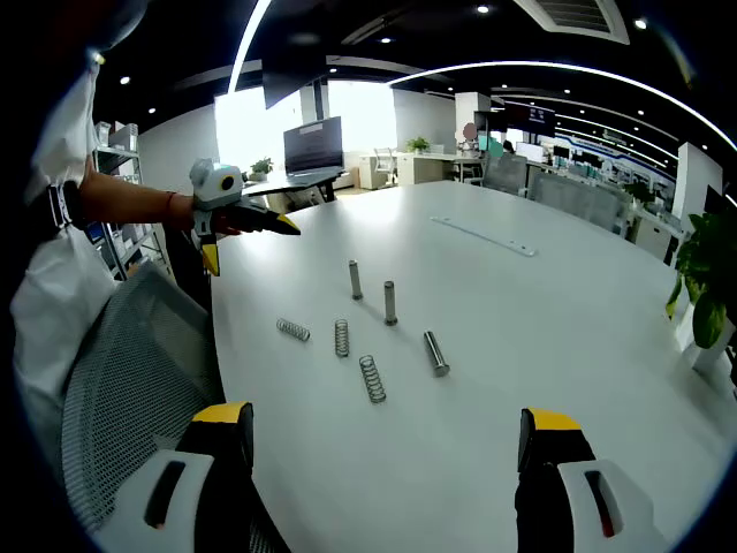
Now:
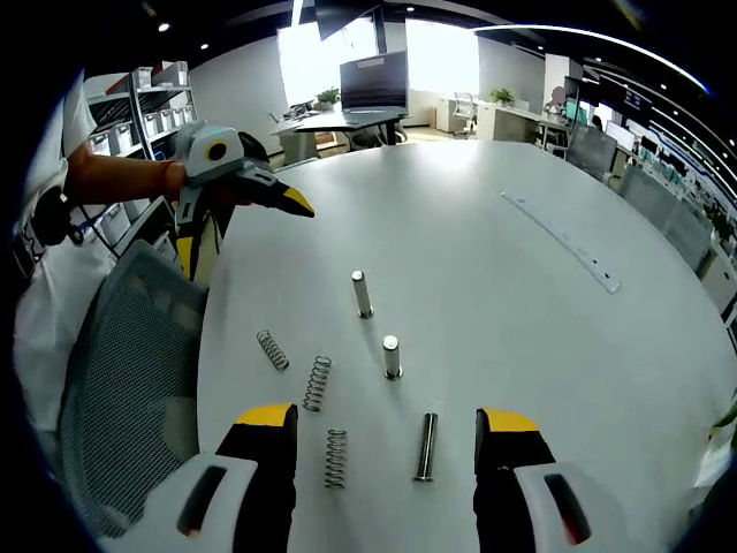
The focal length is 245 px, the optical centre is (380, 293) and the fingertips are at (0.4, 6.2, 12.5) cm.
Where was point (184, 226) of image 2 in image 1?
[205, 237]
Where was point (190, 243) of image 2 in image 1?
[214, 249]
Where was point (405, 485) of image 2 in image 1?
[427, 380]
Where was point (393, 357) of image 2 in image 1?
[391, 303]
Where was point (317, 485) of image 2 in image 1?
[362, 403]
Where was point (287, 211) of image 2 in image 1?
[278, 232]
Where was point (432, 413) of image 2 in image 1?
[427, 332]
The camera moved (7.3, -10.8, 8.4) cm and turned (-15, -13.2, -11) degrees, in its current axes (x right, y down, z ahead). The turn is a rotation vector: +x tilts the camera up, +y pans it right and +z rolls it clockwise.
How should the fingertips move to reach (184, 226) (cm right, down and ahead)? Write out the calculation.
Match in image 1: (205, 237)
Lens distortion: too large to triangulate
Depth ≈ 19.7 cm
Right of the camera ≈ -21.4 cm
Down from the camera ≈ -7.3 cm
Offset = (right, down, depth) − fingertips = (-21.4, -7.3, 19.7) − (0.4, 6.2, 12.5) = (-21.8, -13.5, 7.2) cm
Would the fingertips close on that exact spot? no
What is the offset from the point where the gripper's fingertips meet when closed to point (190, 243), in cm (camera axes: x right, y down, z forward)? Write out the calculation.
Match in image 1: (214, 249)
Lens distortion: too large to triangulate
Depth ≈ 20.6 cm
Right of the camera ≈ -20.9 cm
Down from the camera ≈ -5.5 cm
Offset = (right, down, depth) − fingertips = (-20.9, -5.5, 20.6) − (0.4, 6.2, 12.5) = (-21.3, -11.7, 8.1) cm
Would the fingertips close on that exact spot? no
